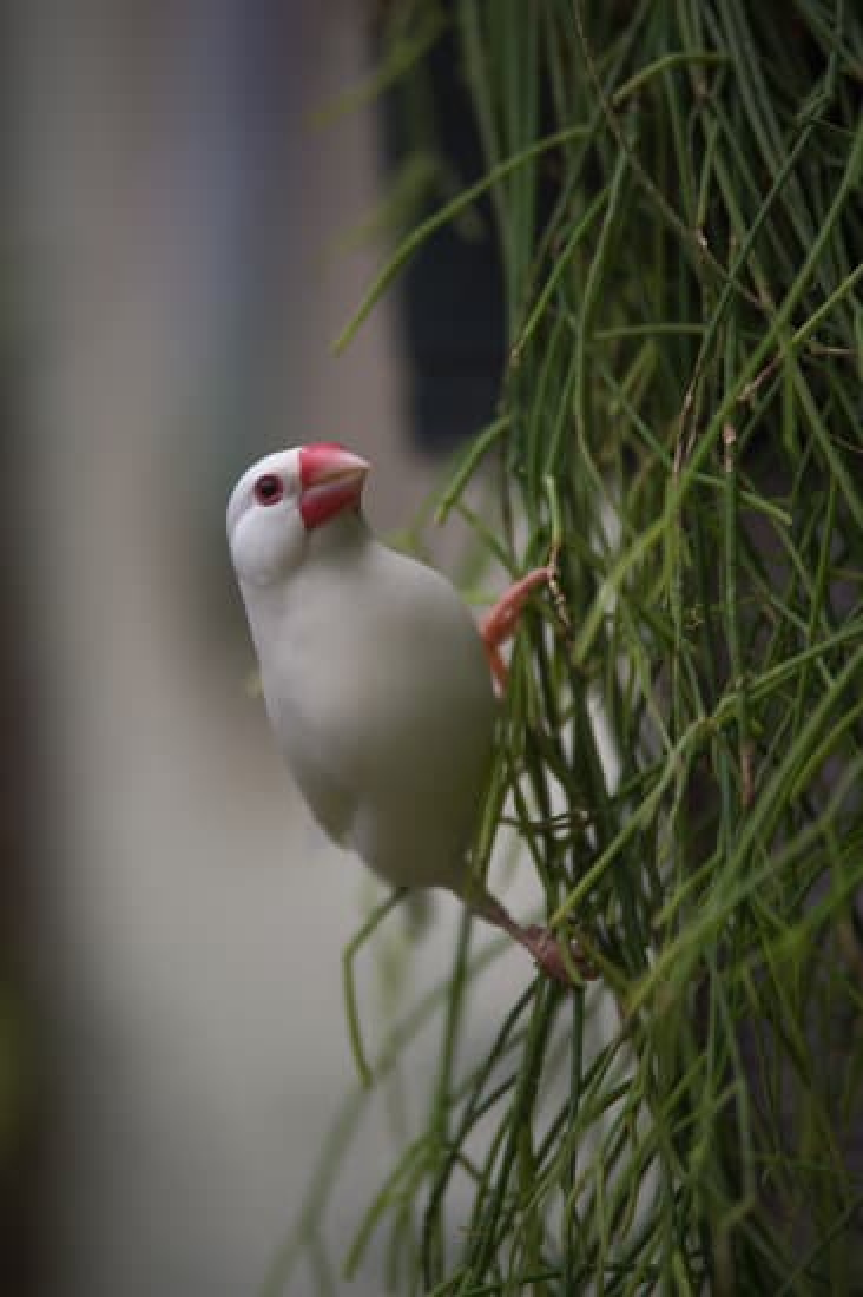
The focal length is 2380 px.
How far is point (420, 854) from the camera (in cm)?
42.6
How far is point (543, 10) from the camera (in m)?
0.489
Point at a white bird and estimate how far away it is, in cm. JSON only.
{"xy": [373, 675], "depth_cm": 40.8}
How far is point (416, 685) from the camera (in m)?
0.409
